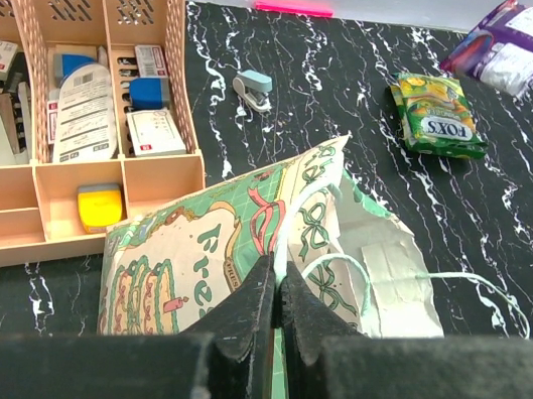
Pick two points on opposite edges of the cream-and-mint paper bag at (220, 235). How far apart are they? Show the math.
Physical size ≈ 27.3 cm
Opposite edges: (107, 234), (413, 237)
Apparent size = √((413 − 107)² + (237 − 234)²) = 306 px
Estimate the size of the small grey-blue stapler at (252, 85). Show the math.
Physical size ≈ 5.4 cm
Opposite edges: (252, 71), (252, 108)
Apparent size = 108 − 71 = 37 px
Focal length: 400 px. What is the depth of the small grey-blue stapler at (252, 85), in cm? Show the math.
Depth = focal length × physical size / apparent size = 400 × 5.4 / 37 = 58.4 cm
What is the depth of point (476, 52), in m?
0.542
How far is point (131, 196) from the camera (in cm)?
45.8
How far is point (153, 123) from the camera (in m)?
0.480
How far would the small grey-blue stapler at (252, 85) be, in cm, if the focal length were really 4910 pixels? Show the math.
Depth = focal length × physical size / apparent size = 4910 × 5.4 / 37 = 716.6 cm
